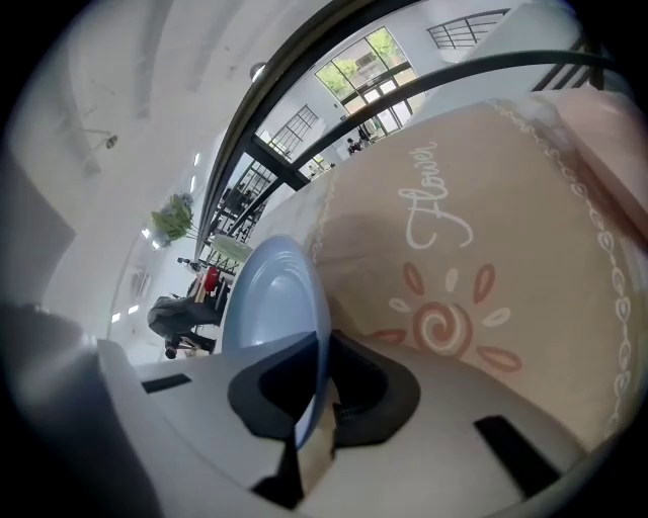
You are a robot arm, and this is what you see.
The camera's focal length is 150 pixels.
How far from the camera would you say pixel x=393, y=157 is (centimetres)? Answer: 19.9
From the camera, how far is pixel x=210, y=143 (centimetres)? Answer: 286.9
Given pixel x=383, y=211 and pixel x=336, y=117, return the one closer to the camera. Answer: pixel x=383, y=211
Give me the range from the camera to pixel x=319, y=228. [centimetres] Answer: 25.2
